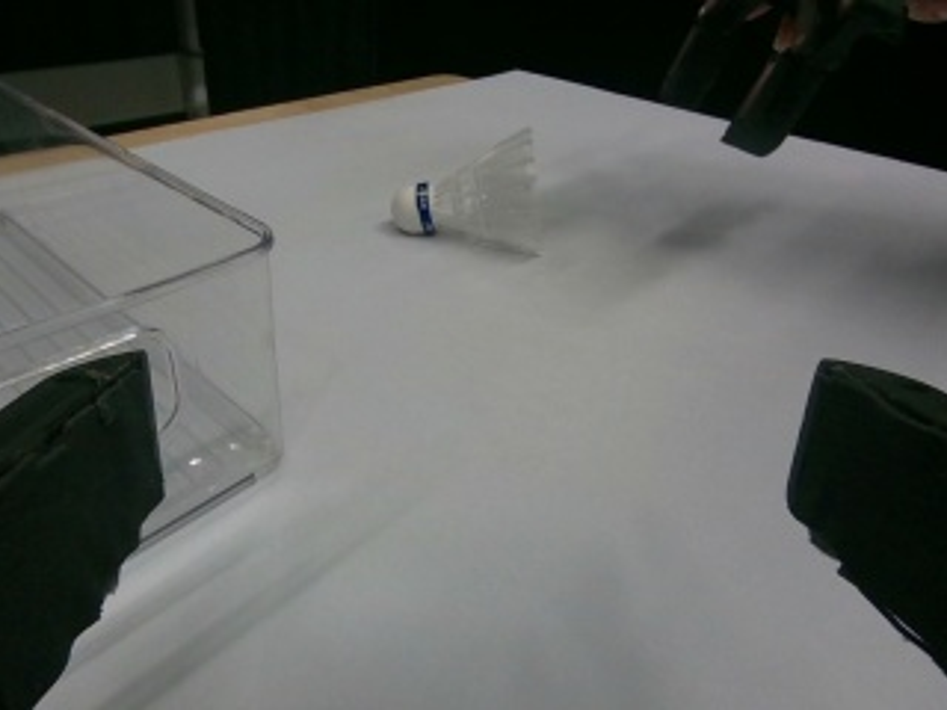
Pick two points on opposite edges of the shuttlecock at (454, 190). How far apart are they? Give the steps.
True span ≈ 7.3 cm
Edges: (398, 190), (534, 190)
Span in the image = 534 - 398 = 136 px
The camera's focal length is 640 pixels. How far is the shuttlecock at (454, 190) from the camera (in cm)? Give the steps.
Distance = focal length · true span / span in the image = 640 · 7.3 / 136 = 34.4 cm
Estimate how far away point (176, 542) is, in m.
0.18
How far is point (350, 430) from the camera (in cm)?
22.3
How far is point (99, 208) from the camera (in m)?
0.24
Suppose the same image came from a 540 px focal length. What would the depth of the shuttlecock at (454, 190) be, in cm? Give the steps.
Distance = focal length · true span / span in the image = 540 · 7.3 / 136 = 29.0 cm
